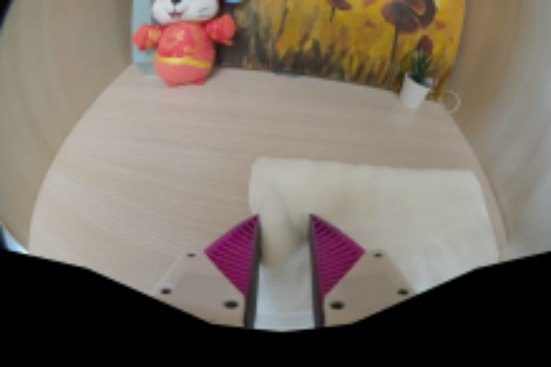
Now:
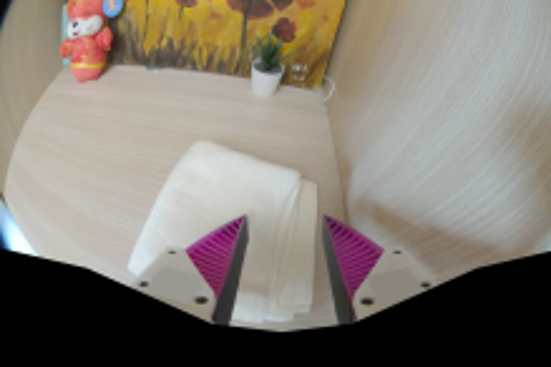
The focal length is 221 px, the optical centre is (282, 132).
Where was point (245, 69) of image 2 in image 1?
[391, 81]
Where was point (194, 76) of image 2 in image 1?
[343, 87]
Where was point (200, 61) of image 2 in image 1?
[348, 70]
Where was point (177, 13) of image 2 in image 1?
[328, 14]
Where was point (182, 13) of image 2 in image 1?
[333, 15]
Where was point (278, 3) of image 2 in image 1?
[422, 22]
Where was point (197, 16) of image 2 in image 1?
[351, 21]
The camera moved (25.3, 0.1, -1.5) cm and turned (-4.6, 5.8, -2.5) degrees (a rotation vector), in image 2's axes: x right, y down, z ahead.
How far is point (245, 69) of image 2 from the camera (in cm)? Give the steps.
Match in image 1: (391, 81)
Lens distortion: too large to triangulate
Depth by eye ≈ 41.9 cm
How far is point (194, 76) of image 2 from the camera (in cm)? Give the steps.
Match in image 1: (343, 87)
Lens distortion: too large to triangulate
Depth by eye ≈ 41.0 cm
